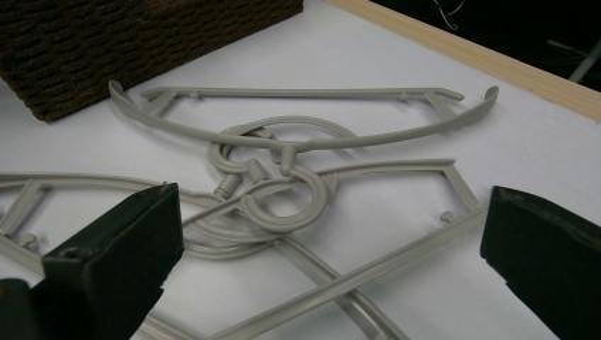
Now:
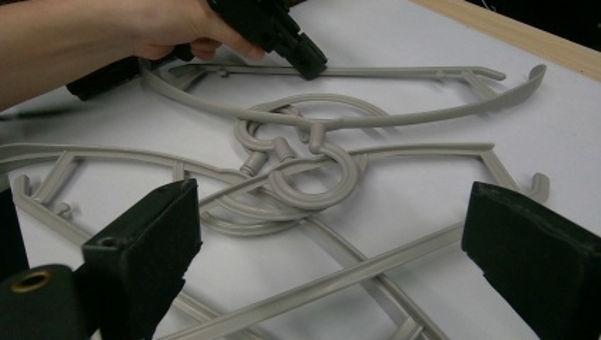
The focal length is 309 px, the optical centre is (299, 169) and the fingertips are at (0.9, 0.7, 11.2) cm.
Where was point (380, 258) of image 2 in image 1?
[354, 274]
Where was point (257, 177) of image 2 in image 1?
[231, 200]
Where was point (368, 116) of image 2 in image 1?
[337, 138]
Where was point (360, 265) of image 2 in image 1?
[335, 282]
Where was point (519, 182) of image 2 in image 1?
[478, 194]
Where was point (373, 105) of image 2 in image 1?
[342, 127]
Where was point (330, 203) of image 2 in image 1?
[302, 224]
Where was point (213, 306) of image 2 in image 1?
[188, 332]
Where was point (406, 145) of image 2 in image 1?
[374, 163]
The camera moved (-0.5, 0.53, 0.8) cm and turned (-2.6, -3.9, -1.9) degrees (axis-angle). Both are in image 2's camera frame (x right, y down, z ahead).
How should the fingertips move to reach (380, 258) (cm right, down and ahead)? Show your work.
In image 1: (354, 274)
Lens distortion: small
Corrected for the turn = (354, 274) rotated by (2.6, 3.9, 1.9) degrees = (372, 262)
Disparity in x = 372 - 380 = -8 px, too small to triangulate
Depth ≈ 20.8 cm
Right of the camera = (x - centre x) × depth / focal length = (380 - 299) × 20.8 / 309 = 5.5 cm
Down from the camera = (y - centre y) × depth / focal length = (258 - 169) × 20.8 / 309 = 6.0 cm
Offset = (right, down, depth) - fingertips = (5.5, 6.0, 20.8) - (0.9, 0.7, 11.2) = (4.6, 5.3, 9.6) cm
Is that point where the fingertips would close? no
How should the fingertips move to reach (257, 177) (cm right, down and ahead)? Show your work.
In image 1: (231, 200)
Lens distortion: small
Corrected for the turn = (231, 200) rotated by (2.6, 3.9, 1.9) degrees = (252, 184)
Disparity in y = 184 - 177 = 7 px, too small to triangulate
Depth ≈ 24.3 cm
Right of the camera = (x - centre x) × depth / focal length = (257 - 299) × 24.3 / 309 = -3.3 cm
Down from the camera = (y - centre y) × depth / focal length = (177 - 169) × 24.3 / 309 = 0.6 cm
Offset = (right, down, depth) - fingertips = (-3.3, 0.6, 24.3) - (0.9, 0.7, 11.2) = (-4.2, -0.1, 13.1) cm
Is that point where the fingertips would close? no
